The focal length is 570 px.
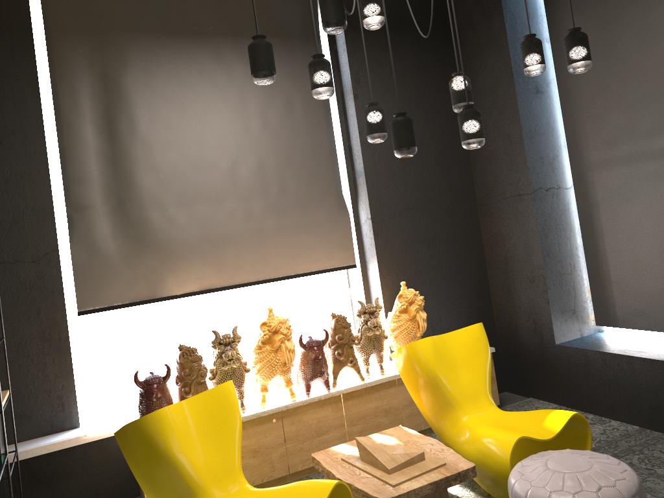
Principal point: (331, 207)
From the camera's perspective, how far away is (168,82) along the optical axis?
14.3 ft

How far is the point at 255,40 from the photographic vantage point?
2769mm

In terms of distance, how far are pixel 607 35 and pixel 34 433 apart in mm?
4911

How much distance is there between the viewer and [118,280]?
4.06 m

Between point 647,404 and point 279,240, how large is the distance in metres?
2.85

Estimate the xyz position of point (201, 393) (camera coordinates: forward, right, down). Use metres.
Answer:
(3.05, -0.70, 0.99)

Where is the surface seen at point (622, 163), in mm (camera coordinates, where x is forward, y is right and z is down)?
(4312, 2182, -333)

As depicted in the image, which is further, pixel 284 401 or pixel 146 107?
pixel 146 107

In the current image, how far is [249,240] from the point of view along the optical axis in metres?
4.49

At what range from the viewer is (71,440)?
3676 mm

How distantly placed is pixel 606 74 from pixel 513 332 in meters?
2.24

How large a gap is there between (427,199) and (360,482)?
8.48 feet

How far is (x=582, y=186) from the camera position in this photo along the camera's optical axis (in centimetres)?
466

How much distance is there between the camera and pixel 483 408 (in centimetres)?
356

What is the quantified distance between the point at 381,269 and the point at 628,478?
2.46m

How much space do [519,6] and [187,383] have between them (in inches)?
152

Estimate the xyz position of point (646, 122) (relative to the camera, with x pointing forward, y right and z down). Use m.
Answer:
(4.10, 2.25, -0.61)

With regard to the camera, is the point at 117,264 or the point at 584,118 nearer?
the point at 117,264

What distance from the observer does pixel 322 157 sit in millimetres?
4840

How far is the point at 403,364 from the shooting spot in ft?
12.0

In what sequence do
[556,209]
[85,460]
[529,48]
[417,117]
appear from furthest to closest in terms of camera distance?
[417,117] > [556,209] > [85,460] > [529,48]

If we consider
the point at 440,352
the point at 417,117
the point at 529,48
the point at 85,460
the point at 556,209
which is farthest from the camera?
the point at 417,117

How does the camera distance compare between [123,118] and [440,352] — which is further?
[123,118]
